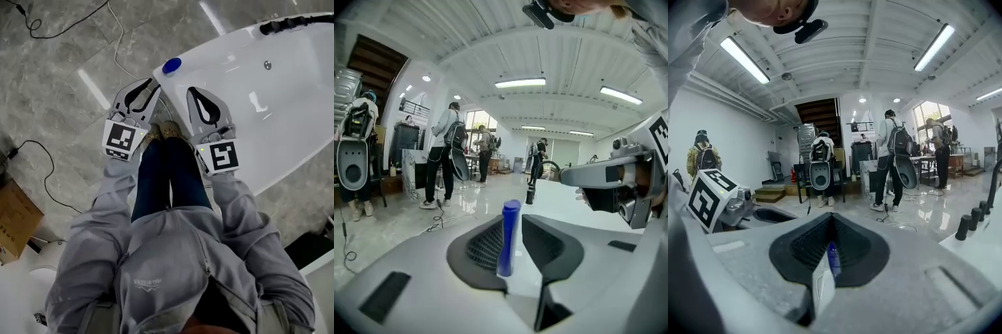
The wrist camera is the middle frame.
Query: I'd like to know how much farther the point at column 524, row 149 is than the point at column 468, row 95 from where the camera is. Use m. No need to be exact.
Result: 2.2
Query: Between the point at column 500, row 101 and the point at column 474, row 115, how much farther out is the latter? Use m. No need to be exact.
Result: 2.3
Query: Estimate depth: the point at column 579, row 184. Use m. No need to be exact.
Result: 0.1
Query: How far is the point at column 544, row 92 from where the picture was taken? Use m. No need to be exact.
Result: 2.3
